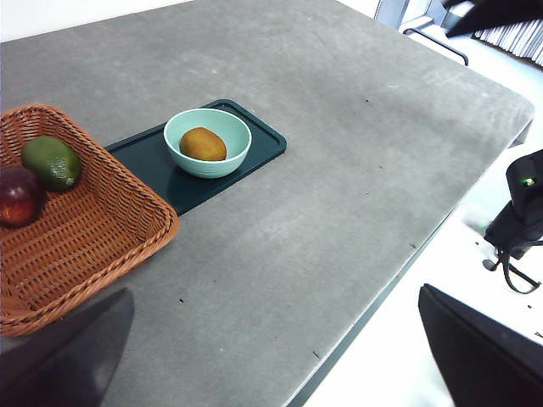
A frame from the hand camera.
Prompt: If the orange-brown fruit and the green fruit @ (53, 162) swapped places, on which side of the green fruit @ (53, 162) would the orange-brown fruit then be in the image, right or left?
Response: left

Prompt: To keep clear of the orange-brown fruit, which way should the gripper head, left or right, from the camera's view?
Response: right

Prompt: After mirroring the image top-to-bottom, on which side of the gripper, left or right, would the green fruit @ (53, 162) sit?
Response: left

